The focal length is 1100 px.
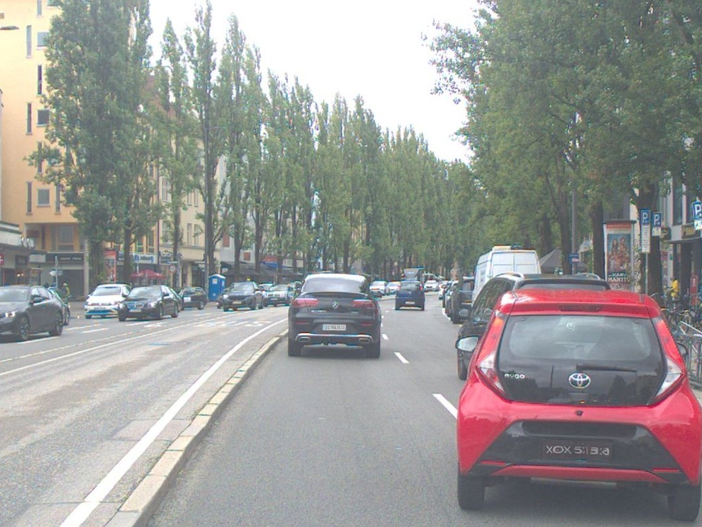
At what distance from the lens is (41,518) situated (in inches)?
257

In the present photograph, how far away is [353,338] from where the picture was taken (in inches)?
826

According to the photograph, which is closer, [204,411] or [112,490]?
[112,490]

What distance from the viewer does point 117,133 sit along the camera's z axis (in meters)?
74.1

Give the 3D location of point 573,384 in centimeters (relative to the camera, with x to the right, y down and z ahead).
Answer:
(142, 74, 699)

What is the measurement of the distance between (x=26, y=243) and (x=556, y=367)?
7652cm

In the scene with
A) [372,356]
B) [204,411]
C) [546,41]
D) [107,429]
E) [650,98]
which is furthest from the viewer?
[546,41]

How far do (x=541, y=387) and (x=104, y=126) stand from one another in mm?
69195

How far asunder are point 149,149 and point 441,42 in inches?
1998

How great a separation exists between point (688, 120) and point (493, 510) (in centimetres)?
2104

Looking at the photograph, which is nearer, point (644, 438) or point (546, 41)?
point (644, 438)

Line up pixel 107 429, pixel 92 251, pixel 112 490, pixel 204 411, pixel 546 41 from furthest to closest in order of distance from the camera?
pixel 92 251
pixel 546 41
pixel 204 411
pixel 107 429
pixel 112 490

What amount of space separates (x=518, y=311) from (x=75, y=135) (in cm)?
6928

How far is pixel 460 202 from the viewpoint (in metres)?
76.9

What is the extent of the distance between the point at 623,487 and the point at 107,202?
66.7 metres

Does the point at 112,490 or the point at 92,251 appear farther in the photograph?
the point at 92,251

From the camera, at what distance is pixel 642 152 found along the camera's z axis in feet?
96.8

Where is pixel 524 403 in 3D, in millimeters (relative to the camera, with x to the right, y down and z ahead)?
(1117, 857, 7020)

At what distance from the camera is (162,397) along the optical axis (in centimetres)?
1316

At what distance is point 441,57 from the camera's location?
100 ft

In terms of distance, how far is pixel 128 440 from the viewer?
381 inches

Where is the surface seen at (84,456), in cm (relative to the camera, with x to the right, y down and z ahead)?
(-212, 146, 876)

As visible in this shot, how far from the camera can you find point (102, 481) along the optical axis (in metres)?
7.76
